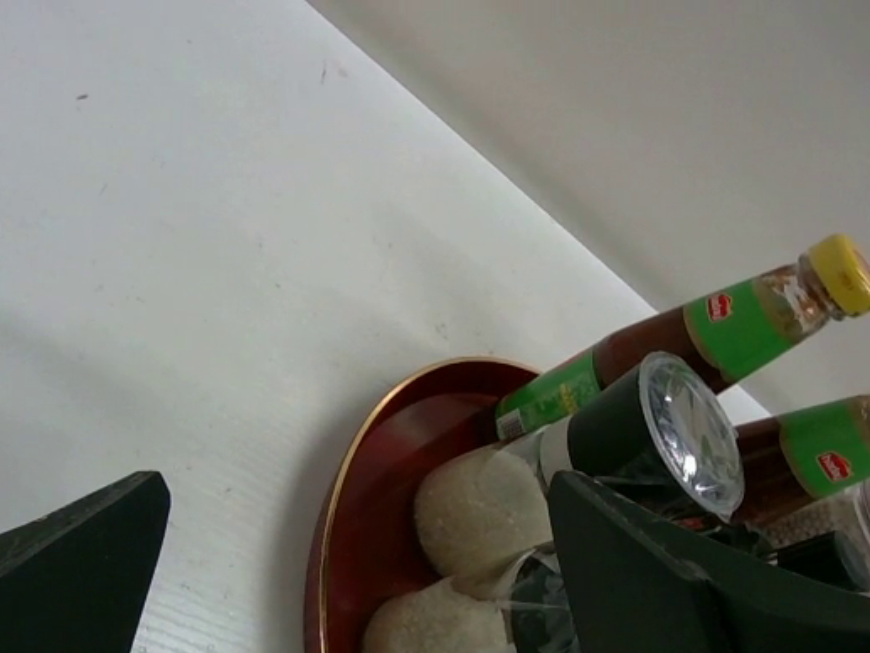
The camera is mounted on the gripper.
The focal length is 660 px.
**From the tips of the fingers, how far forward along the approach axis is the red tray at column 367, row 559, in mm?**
Approximately 52 mm

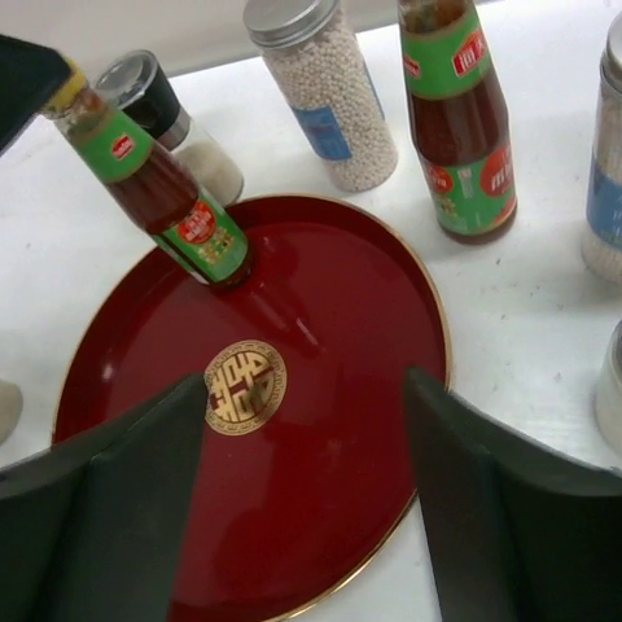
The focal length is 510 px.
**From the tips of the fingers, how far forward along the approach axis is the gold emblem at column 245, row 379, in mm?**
Approximately 120 mm

